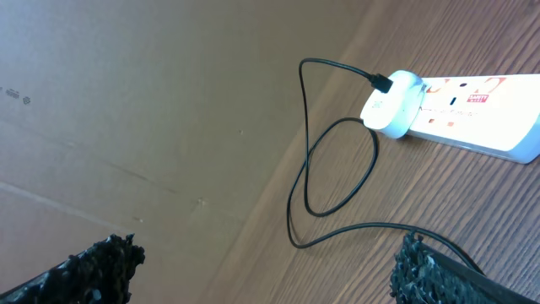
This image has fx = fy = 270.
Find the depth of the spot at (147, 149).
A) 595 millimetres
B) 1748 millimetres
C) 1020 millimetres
A) 595 millimetres
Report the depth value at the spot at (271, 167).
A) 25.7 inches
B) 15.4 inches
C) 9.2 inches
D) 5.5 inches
A) 25.7 inches
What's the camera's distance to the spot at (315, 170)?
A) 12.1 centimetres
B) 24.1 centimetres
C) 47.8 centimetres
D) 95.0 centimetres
C) 47.8 centimetres
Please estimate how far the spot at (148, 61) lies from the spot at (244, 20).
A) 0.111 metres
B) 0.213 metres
B) 0.213 metres
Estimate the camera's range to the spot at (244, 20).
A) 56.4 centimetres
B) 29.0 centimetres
A) 56.4 centimetres
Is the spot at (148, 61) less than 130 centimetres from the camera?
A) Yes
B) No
A) Yes
